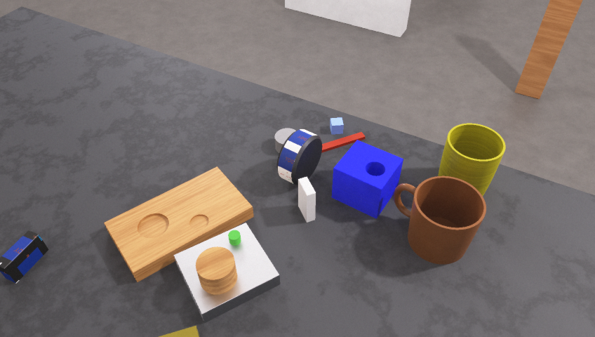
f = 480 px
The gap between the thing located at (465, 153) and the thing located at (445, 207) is 1.4 inches.
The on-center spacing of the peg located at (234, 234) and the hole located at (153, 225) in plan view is 4.9 inches.
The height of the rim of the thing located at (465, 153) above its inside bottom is 3.6 inches.
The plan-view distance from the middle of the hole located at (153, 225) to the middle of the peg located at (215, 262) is 5.4 inches.
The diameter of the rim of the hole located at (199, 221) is 1.1 inches.
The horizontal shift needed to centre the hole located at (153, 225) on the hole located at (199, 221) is 2.6 inches.
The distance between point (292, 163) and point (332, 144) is 5.4 inches.
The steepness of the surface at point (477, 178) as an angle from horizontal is 89°.
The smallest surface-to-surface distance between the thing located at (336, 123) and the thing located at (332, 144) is 0.6 inches.
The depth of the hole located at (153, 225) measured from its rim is 0.2 inches.
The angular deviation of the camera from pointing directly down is 44°.
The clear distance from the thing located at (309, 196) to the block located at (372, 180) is 1.6 inches.
